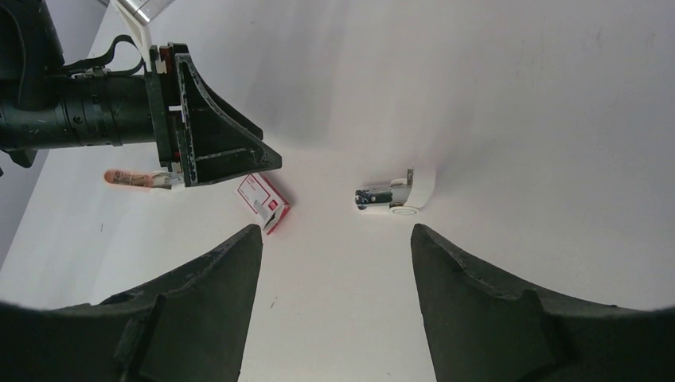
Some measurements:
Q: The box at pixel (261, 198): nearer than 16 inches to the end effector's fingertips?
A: Yes.
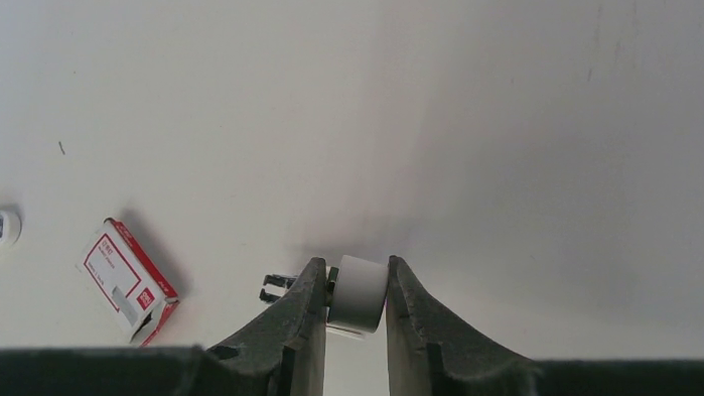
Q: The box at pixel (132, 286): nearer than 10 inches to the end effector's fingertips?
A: Yes.
